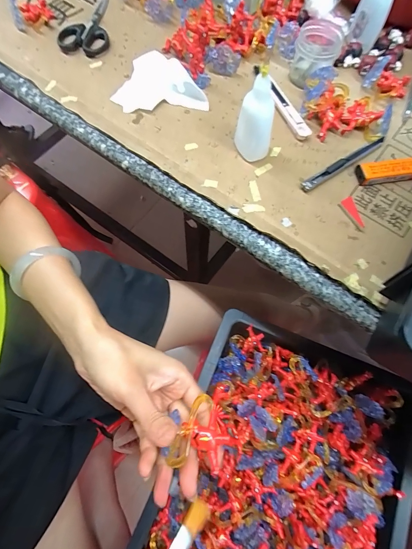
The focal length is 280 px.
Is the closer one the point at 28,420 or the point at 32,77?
the point at 28,420

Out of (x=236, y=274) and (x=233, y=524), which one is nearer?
(x=233, y=524)

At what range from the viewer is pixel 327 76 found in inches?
14.40

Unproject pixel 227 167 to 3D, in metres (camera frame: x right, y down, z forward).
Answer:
(0.025, -0.116, 0.332)

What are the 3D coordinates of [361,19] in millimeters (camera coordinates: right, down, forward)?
(203, -326, 399)

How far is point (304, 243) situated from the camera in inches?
11.56

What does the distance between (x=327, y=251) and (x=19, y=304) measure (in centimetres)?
35.2

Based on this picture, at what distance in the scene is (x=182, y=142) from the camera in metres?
0.348

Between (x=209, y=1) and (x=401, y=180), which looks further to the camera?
(x=209, y=1)

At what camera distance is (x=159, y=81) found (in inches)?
14.71

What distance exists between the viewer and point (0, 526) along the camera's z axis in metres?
0.318

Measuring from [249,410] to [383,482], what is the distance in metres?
0.182

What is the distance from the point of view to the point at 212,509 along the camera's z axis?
0.350 meters

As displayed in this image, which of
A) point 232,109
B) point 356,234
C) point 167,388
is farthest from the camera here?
point 232,109

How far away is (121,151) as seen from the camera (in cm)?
35.5

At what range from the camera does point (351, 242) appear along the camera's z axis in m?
0.296

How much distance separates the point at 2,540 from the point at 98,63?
626mm

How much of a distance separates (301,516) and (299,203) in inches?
15.47

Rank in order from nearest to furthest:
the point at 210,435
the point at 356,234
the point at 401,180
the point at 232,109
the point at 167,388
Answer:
the point at 210,435 < the point at 167,388 < the point at 356,234 < the point at 401,180 < the point at 232,109

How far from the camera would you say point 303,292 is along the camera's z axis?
100.3 centimetres

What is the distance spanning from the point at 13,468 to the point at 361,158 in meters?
0.567

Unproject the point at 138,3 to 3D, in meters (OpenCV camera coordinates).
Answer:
(-0.100, -0.401, 0.465)

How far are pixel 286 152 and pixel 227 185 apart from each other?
0.281 ft
